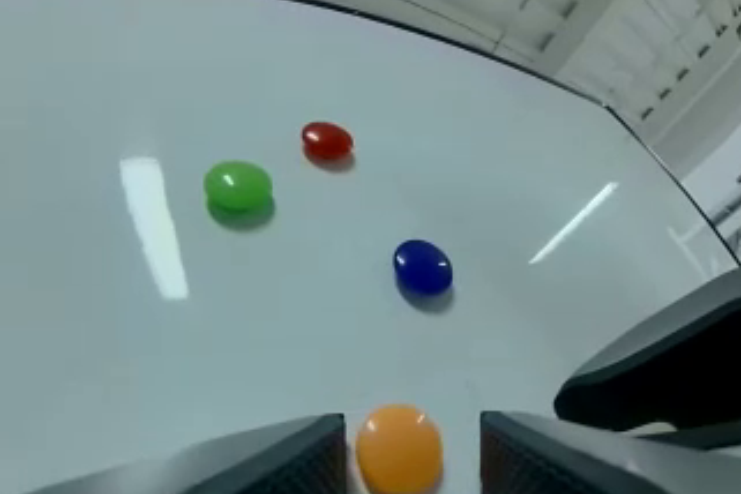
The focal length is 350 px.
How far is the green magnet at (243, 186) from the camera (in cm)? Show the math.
Actual size ≈ 2.6 cm
Edges: (206, 186), (271, 186)
Size in pixels = 271 - 206 = 65 px
Depth = focal length * actual size / size in pixels = 350 * 2.6 / 65 = 14.0 cm
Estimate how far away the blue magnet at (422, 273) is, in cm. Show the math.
Actual size ≈ 2.5 cm
Edges: (422, 241), (422, 298)
Size in pixels = 298 - 241 = 57 px
Depth = focal length * actual size / size in pixels = 350 * 2.5 / 57 = 15.4 cm
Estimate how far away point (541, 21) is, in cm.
164.2
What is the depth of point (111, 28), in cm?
17.8
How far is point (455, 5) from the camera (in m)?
1.45
